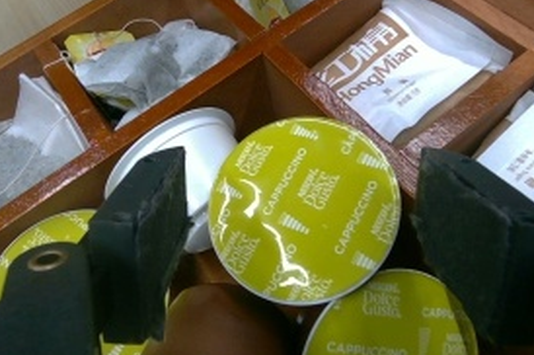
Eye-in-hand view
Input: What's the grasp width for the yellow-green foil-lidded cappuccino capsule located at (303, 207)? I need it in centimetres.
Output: about 5.3 cm
